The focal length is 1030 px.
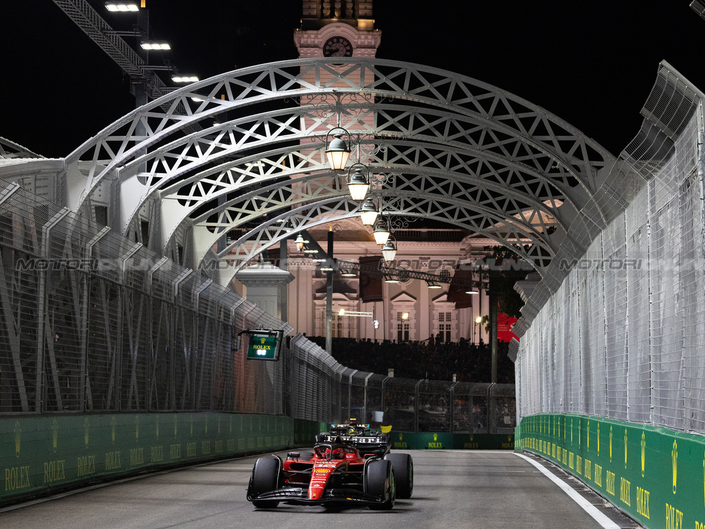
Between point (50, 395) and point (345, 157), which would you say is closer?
point (50, 395)

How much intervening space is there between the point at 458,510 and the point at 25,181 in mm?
20098

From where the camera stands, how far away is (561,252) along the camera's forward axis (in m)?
16.0

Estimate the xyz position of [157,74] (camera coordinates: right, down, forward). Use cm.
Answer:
(-632, -616, 3355)

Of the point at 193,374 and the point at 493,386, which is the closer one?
the point at 193,374

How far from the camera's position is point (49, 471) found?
11.8 metres

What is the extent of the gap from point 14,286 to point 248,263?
43.0m

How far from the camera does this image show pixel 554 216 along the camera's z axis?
38.1 metres

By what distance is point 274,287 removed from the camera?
51710 mm

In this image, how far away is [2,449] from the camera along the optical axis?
1048cm

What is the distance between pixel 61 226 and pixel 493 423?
3276 cm

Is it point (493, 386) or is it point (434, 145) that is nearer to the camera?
point (434, 145)

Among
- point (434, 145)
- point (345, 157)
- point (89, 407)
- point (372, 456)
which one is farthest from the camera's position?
point (434, 145)

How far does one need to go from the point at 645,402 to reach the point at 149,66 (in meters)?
24.1

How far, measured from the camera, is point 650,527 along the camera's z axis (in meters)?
8.31

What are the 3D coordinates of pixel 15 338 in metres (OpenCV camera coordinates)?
(-3.72, 0.82, 11.46)

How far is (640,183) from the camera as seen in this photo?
9358mm

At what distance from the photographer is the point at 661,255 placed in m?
8.23

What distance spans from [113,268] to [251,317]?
37.1 ft

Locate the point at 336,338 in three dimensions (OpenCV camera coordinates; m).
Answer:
(-1.18, 5.64, 79.15)

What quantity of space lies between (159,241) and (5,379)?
89.9 ft

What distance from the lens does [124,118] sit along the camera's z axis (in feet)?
91.3

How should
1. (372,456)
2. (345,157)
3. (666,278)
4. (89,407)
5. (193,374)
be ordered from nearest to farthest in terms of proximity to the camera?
(666,278) → (372,456) → (89,407) → (345,157) → (193,374)
